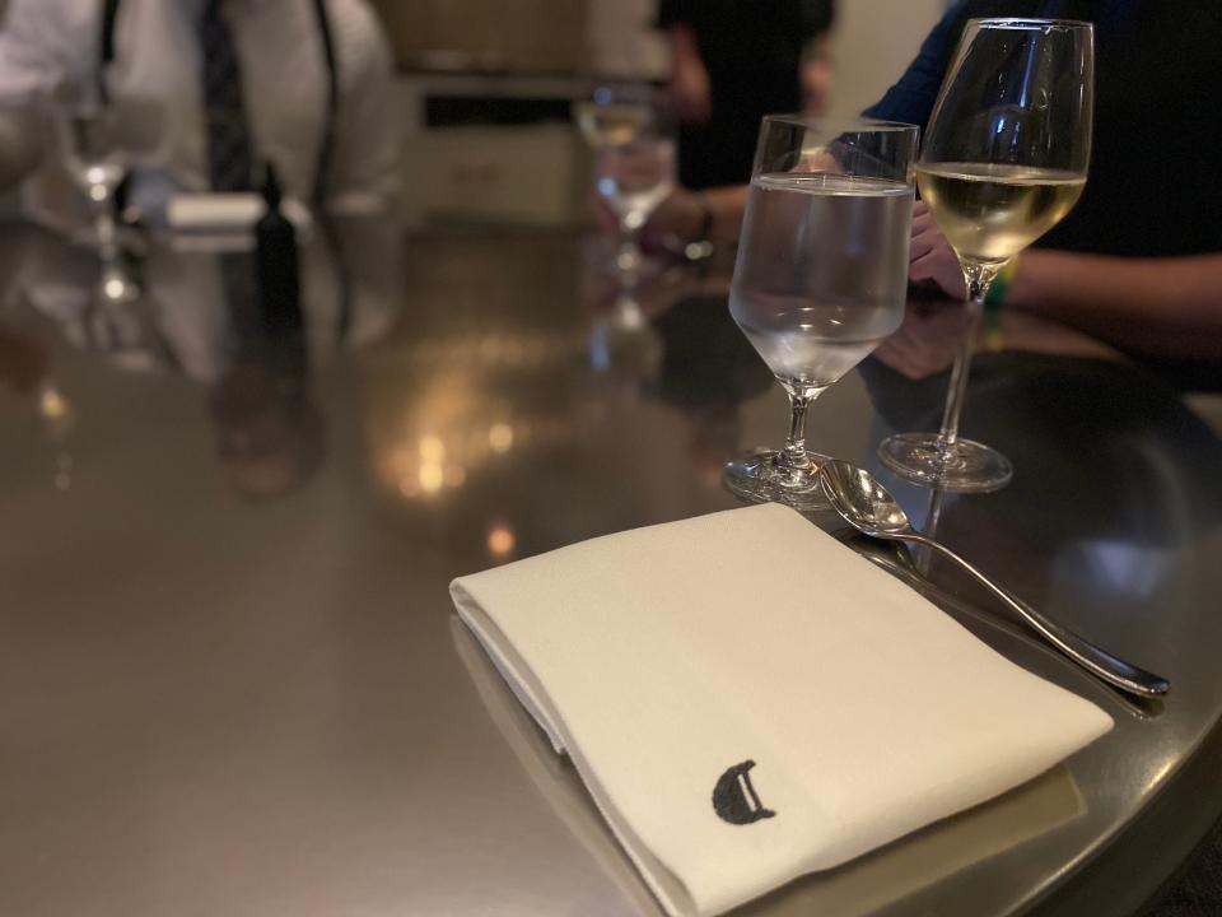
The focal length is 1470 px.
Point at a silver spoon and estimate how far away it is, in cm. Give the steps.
Pixel: (896, 527)
Edge pixels: (820, 474), (1164, 693)
Span in the image = sqrt((1164 - 820)^2 + (693 - 474)^2) = 408 px
Actual span ≈ 18.2 cm
Distance = focal length * actual span / span in the image = 1470 * 18.2 / 408 = 65.6 cm
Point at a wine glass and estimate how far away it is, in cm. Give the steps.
Pixel: (997, 195)
Edge pixels: (940, 485), (1035, 19)
Span in the image = sqrt((1035 - 940)^2 + (485 - 19)^2) = 476 px
Actual span ≈ 22.3 cm
Distance = focal length * actual span / span in the image = 1470 * 22.3 / 476 = 68.9 cm
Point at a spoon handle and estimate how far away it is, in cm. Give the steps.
Pixel: (1064, 637)
Edge pixels: (914, 535), (1164, 693)
Span in the image = sqrt((1164 - 914)^2 + (693 - 535)^2) = 296 px
Actual span ≈ 11.6 cm
Distance = focal length * actual span / span in the image = 1470 * 11.6 / 296 = 57.6 cm
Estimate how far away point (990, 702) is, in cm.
53.4
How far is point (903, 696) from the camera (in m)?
0.534
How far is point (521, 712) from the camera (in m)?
0.559
